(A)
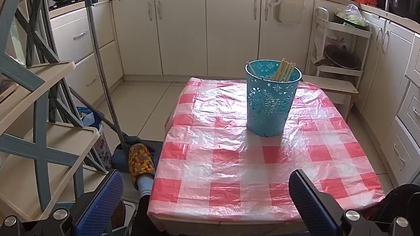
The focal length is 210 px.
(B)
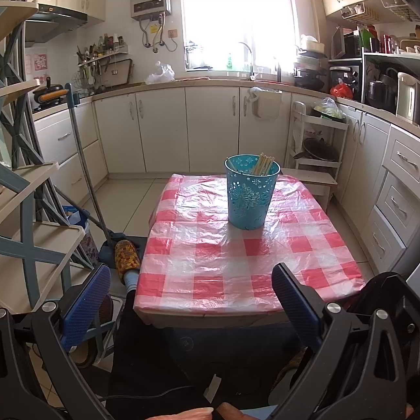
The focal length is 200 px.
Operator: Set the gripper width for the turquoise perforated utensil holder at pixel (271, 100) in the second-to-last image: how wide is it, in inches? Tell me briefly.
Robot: It measures about 4.4 in.
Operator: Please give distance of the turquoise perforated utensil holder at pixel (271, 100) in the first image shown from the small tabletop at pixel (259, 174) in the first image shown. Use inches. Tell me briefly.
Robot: About 6.2 in, straight-line.
